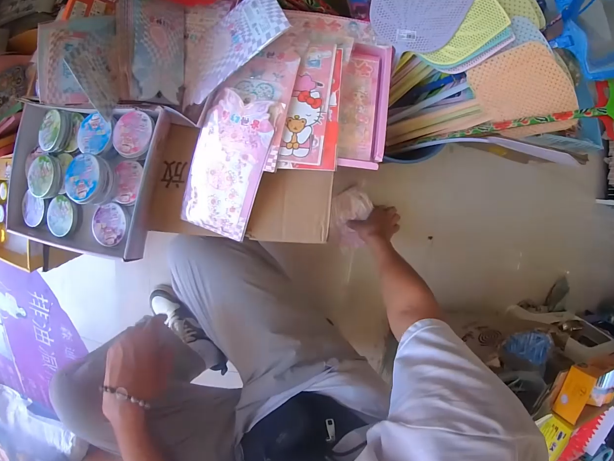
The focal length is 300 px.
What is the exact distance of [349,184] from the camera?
2.507ft

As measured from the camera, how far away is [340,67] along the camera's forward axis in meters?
0.39

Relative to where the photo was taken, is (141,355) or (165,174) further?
(165,174)

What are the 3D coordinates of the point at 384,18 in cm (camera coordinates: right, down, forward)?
(10.6, -31.6, 36.0)

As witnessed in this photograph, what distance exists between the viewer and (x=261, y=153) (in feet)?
1.32

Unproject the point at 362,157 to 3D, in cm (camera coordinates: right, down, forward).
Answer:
(8.2, -10.8, 43.7)

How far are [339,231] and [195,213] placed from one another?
1.481 ft

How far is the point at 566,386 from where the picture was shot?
1.490 ft

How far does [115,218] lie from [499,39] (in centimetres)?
62.3

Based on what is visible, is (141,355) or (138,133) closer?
(141,355)

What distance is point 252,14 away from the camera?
1.060ft

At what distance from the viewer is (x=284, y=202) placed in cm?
46.1

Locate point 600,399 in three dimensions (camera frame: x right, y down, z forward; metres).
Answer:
(0.741, 0.460, 0.404)

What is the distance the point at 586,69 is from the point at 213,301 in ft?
2.32

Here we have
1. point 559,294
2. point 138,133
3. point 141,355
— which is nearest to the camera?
point 141,355

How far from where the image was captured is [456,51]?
36.4cm

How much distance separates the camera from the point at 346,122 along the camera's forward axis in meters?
0.43

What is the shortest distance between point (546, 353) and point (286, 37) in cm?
86.7

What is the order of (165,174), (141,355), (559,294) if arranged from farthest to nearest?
(559,294) → (165,174) → (141,355)

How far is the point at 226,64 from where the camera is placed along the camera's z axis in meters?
0.35

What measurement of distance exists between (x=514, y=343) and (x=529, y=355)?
53 mm

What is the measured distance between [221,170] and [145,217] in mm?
135
